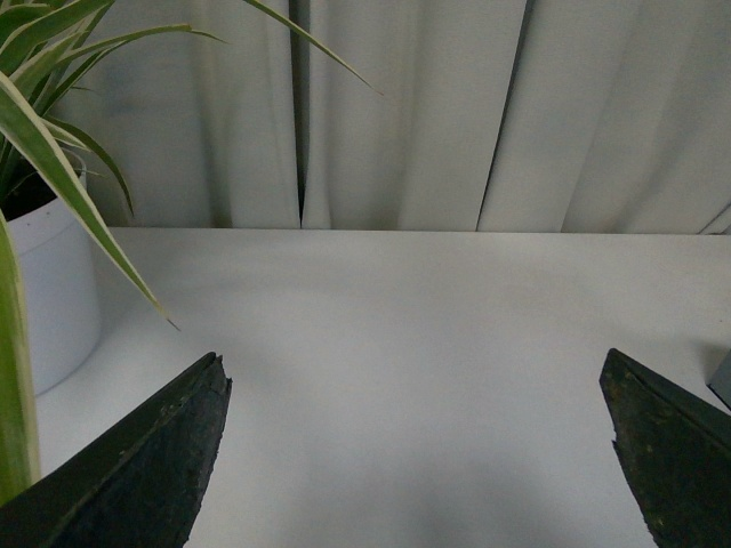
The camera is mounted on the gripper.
Prompt: distance from fingertips to the striped green plant at (34, 86)? Answer in inches.
Response: 11.7 inches.

